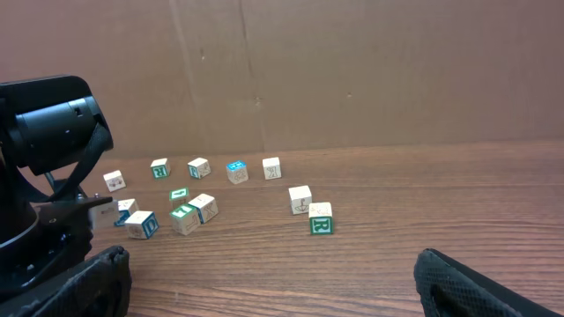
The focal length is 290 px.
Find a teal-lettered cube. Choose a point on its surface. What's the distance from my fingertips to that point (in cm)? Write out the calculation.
Where the fingertips would meet: pixel (278, 262), depth ≈ 9.5 cm
Teal-lettered cube: pixel (320, 208), depth ≈ 38.1 cm
Forward = object depth - fingertip depth = 38.1 - 9.5 = 28.6 cm
Right of the fingertips ≈ 5.5 cm
Down from the fingertips ≈ 3.3 cm
Straight-line distance = sqrt(forward^2 + right^2 + down^2) = sqrt(28.6^2 + 5.5^2 + 3.3^2) = 29.3 cm
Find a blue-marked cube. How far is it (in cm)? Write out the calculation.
Position in the image: (142, 224)
Edges: (141, 210), (141, 238)
Size in the image = 238 - 210 = 28 px
Real size ≈ 4.0 cm
Distance = focal length * real size / size in the image = 290 * 4.0 / 28 = 41.4 cm
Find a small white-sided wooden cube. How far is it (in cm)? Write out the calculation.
Position in the image: (300, 194)
Edges: (299, 187), (302, 212)
Size in the image = sqrt((302 - 299)^2 + (212 - 187)^2) = 25 px
Real size ≈ 3.7 cm
Distance = focal length * real size / size in the image = 290 * 3.7 / 25 = 42.9 cm
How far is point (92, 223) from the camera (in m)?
0.287
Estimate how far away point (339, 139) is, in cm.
62.2
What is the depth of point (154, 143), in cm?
71.8
